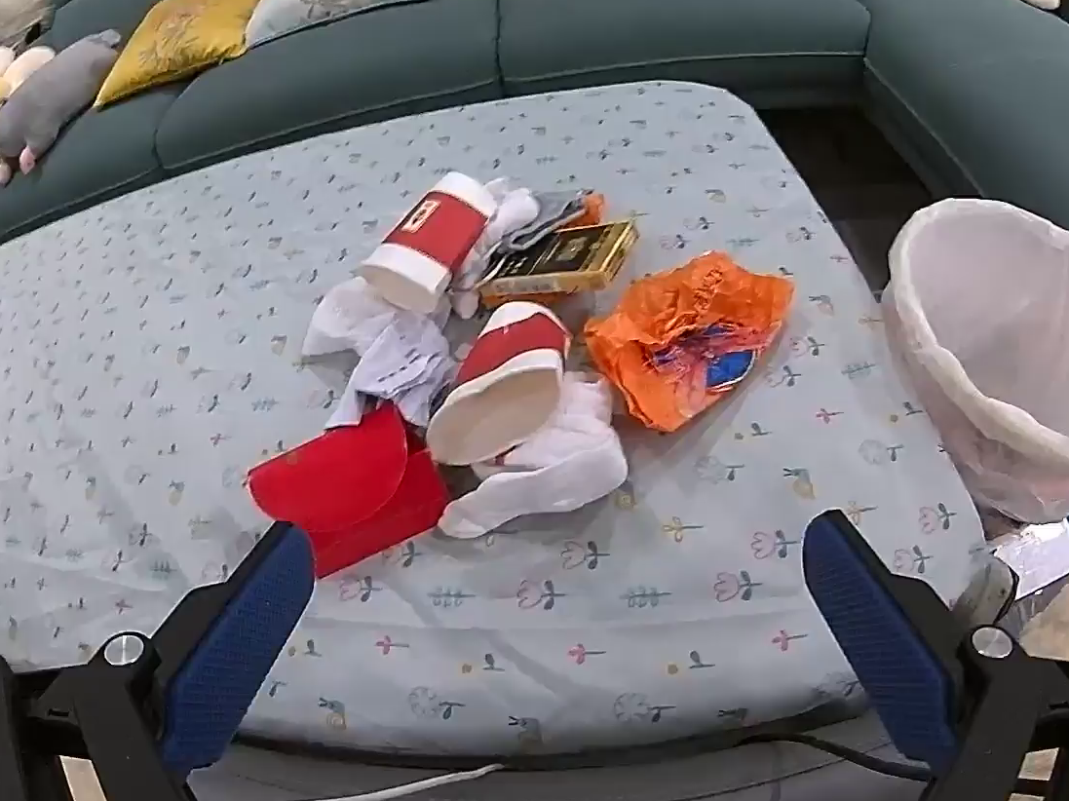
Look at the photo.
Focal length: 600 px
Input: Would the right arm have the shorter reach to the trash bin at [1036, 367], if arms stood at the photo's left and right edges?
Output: Yes.
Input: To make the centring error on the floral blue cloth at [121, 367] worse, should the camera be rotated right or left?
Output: Right.
